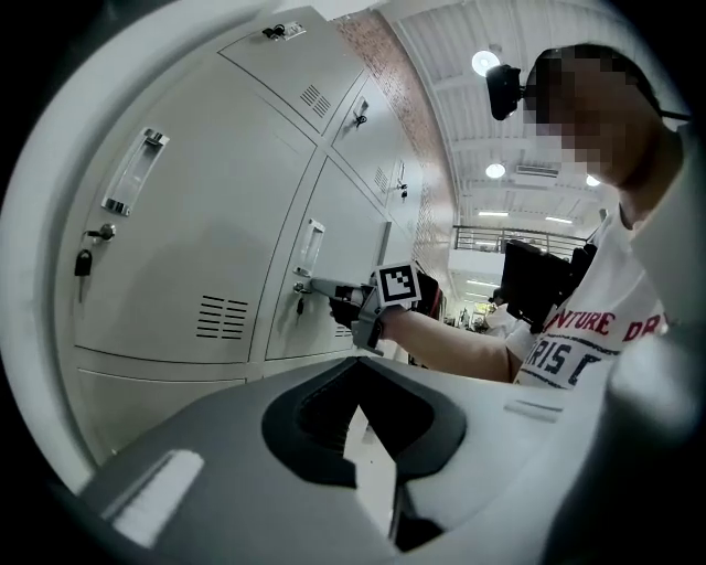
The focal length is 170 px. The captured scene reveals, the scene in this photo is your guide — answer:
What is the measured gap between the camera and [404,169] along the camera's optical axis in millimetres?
602

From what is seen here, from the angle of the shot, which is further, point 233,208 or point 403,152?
point 403,152

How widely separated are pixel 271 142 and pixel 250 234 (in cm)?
15.8

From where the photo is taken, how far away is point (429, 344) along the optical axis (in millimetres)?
245

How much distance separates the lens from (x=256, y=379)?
0.245 meters

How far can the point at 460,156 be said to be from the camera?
12.989ft

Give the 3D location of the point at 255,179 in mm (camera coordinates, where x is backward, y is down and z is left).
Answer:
(-206, -153, 147)

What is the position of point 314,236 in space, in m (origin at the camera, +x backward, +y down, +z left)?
(-0.315, -0.087, 0.076)

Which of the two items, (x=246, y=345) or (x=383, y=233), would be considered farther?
(x=383, y=233)

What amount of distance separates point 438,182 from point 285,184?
3.726 metres

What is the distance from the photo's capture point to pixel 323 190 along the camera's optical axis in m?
0.312

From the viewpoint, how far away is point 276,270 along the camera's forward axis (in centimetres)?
26.1

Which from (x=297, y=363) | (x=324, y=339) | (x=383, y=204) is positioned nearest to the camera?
(x=297, y=363)

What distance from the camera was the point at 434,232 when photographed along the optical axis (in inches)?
110.37

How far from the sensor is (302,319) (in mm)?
318

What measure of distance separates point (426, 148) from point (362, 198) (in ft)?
9.490

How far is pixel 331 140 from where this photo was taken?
0.987 ft

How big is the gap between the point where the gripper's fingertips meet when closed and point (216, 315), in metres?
0.214

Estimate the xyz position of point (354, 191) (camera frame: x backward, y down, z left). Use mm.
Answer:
(-387, -224, -2)

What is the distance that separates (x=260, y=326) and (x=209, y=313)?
0.085 meters

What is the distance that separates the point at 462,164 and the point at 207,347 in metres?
6.714

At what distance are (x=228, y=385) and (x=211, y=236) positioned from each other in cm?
23.0

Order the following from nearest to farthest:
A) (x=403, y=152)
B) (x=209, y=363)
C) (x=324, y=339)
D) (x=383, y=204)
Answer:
(x=209, y=363) < (x=324, y=339) < (x=383, y=204) < (x=403, y=152)

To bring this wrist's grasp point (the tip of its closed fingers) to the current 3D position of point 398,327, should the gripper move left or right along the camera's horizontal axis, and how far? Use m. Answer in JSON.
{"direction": "right", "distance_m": 0.065}

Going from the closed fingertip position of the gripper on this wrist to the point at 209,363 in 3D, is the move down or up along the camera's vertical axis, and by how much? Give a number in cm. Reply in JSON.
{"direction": "down", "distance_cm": 6.7}

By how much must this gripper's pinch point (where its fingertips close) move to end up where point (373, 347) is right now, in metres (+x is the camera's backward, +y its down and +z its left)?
(-0.160, 0.059, -0.025)

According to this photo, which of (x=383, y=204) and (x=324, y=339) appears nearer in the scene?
(x=324, y=339)
